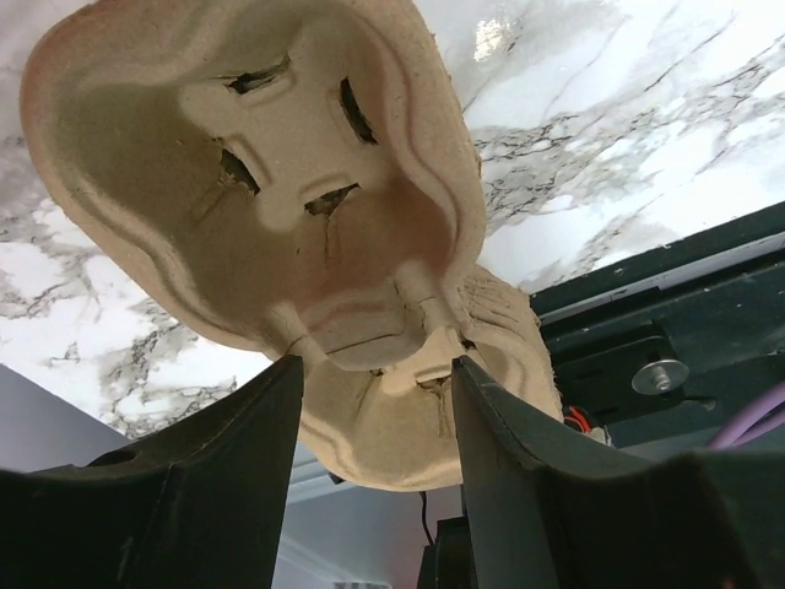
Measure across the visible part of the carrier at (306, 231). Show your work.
True size ~ 10.4 cm
Opposite edges: (145, 290), (480, 169)
Apparent size = sqrt((480 - 145)**2 + (290 - 169)**2) = 356 px
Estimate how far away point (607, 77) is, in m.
0.168
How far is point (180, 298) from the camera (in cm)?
14.9
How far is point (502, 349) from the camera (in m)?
0.166
